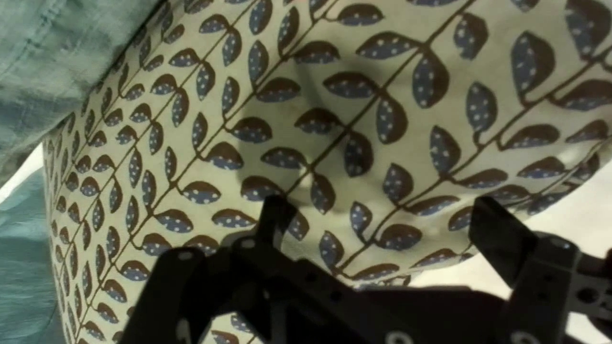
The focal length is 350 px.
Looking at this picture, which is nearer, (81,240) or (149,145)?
(149,145)

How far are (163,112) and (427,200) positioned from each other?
144 mm

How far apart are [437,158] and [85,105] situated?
0.738 feet

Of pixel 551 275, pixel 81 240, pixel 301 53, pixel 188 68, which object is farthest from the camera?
pixel 81 240

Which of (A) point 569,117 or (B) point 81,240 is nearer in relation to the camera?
(A) point 569,117

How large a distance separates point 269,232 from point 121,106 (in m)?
0.144

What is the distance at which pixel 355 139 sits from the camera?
0.147 meters

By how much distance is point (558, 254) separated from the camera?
10.7cm

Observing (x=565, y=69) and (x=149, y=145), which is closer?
(x=565, y=69)

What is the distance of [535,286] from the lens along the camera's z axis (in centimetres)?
8.7

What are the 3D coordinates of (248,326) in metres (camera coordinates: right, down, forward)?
(-0.019, 0.049, 0.111)

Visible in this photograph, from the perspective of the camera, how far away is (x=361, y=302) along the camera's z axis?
0.263 feet

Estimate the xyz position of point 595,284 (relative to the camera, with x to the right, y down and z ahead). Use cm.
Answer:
(9.0, 3.5, 11.0)

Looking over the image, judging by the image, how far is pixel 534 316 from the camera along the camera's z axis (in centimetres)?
7.5

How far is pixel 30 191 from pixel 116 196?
0.399 meters

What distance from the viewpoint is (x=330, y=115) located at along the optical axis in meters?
0.150

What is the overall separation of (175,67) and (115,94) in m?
0.053

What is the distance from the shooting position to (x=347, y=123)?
147 millimetres

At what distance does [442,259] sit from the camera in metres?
0.162

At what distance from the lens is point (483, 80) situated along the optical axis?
0.424 feet

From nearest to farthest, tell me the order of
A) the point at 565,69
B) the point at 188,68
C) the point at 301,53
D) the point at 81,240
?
the point at 565,69, the point at 301,53, the point at 188,68, the point at 81,240

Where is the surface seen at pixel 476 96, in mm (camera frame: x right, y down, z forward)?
(63, -29, 131)
